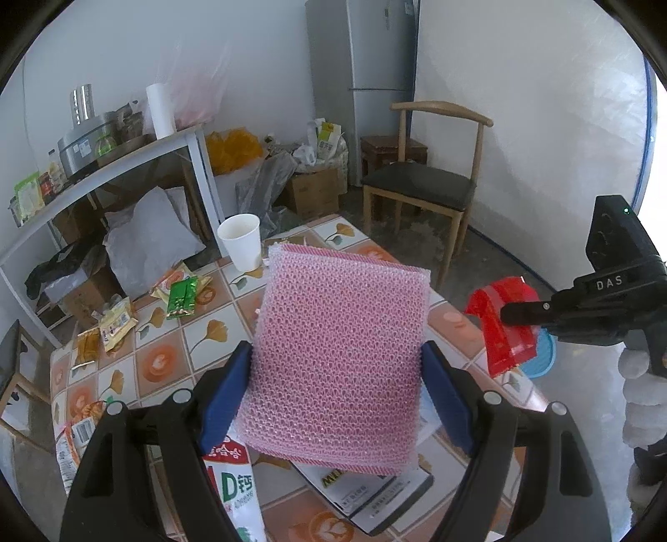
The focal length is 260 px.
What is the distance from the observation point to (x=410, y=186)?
83.7 cm

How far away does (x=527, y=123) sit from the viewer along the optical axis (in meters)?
0.758

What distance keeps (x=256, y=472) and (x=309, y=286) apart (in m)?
0.217

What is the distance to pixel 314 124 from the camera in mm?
1765

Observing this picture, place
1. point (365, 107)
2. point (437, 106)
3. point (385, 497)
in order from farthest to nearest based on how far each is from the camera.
point (365, 107) → point (437, 106) → point (385, 497)

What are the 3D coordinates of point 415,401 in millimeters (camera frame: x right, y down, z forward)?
(36, 53, 99)

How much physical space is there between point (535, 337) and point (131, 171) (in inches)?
78.71

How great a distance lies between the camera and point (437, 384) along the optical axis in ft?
0.286

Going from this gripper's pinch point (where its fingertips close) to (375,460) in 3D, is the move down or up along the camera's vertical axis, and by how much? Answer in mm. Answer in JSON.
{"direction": "down", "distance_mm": 42}

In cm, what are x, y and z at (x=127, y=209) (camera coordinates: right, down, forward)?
(-111.8, -39.0, 102.3)

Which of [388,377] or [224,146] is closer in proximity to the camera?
[388,377]

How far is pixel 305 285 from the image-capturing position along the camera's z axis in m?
0.112

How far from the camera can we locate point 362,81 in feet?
4.041

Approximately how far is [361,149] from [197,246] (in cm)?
113.4

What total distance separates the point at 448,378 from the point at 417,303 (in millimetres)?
42

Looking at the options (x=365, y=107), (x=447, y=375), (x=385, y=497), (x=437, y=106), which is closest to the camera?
(x=447, y=375)

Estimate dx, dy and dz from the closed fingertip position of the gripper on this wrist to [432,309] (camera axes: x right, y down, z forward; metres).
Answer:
(0.142, 0.007, 0.213)

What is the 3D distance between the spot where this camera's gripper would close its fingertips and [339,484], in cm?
14.3

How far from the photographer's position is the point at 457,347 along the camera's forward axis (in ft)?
0.954

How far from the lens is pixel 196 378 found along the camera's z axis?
0.917 ft

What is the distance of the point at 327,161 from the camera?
1.422 metres

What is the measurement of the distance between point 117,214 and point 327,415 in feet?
4.994

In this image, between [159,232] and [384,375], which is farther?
[159,232]

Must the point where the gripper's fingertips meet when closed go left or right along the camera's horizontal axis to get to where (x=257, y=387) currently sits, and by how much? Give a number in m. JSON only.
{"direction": "left", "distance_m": 0.031}

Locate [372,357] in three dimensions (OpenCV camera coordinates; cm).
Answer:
(1.6, 3.2, 10.1)

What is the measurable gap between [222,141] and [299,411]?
1720 mm

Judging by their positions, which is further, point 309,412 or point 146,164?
point 146,164
